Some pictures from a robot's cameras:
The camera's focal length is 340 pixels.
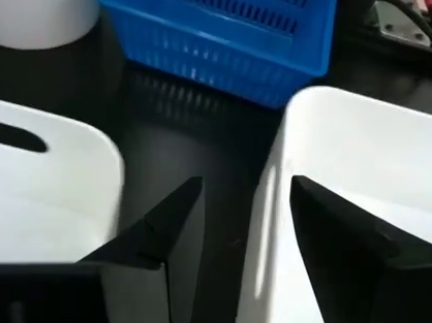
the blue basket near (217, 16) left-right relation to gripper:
left
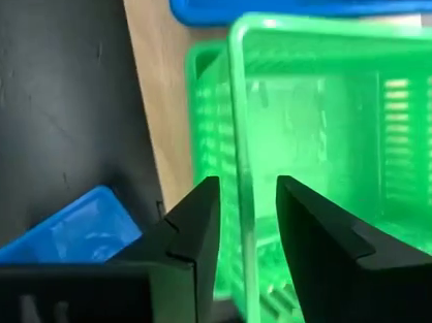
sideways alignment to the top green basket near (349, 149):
right: 6.9 centimeters
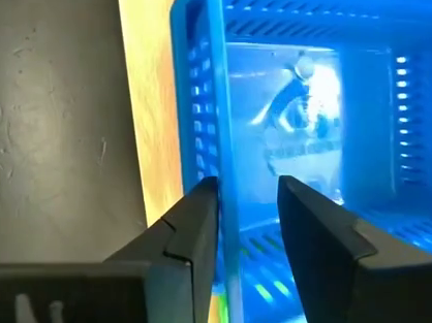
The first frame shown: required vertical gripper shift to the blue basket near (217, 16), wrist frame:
up: 5.4 centimeters
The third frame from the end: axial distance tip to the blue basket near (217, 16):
23.4 centimeters
